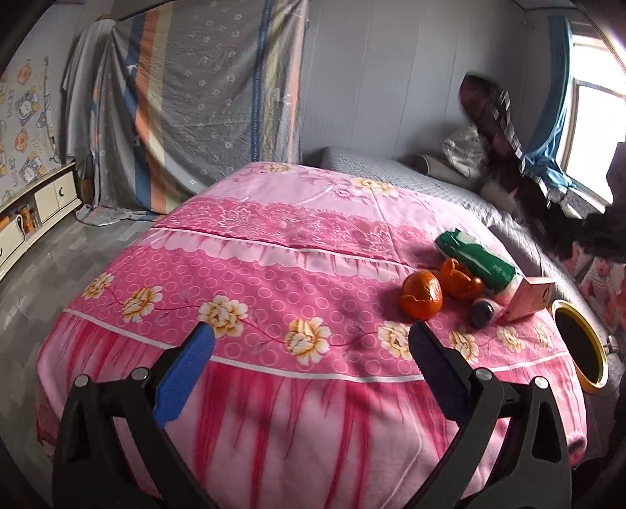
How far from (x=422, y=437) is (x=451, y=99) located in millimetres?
2344

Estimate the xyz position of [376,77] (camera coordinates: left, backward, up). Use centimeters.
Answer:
(-50.6, -148.9, 140.6)

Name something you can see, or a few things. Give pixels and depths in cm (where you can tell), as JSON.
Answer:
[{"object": "pink carton", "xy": [529, 299]}, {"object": "green-and-white packet", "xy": [475, 263], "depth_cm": 28.7}, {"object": "yellow-rimmed round bin", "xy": [583, 349]}, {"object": "orange mandarin", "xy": [421, 295], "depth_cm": 23.4}, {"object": "pink floral quilt", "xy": [274, 282], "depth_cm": 25.6}, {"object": "dark-capped tube", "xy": [485, 312], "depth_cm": 22.4}]

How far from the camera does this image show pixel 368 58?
139.0cm

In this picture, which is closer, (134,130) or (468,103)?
(468,103)

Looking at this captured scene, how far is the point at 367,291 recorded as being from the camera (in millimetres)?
267

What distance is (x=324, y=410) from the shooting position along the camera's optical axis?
14.6 centimetres

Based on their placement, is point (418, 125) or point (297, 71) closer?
point (297, 71)

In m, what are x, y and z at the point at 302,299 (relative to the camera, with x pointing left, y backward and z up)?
(0.011, -0.242, -0.045)

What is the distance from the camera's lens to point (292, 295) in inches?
9.61

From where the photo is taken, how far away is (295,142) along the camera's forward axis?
4.661ft

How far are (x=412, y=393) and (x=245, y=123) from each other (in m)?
1.49

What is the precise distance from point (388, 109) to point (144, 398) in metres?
2.12

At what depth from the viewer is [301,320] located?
21.9 centimetres

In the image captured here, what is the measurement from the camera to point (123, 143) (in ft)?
3.88

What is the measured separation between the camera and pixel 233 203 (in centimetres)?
39.9

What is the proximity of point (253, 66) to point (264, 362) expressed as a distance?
148.7 cm

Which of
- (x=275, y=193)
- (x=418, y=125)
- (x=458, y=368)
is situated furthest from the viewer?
(x=418, y=125)
